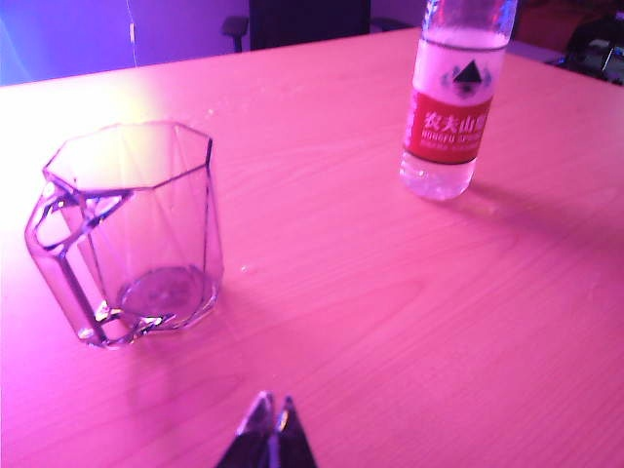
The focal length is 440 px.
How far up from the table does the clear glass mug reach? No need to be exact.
10 cm

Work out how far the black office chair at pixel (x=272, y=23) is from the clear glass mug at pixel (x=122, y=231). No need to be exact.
163 cm

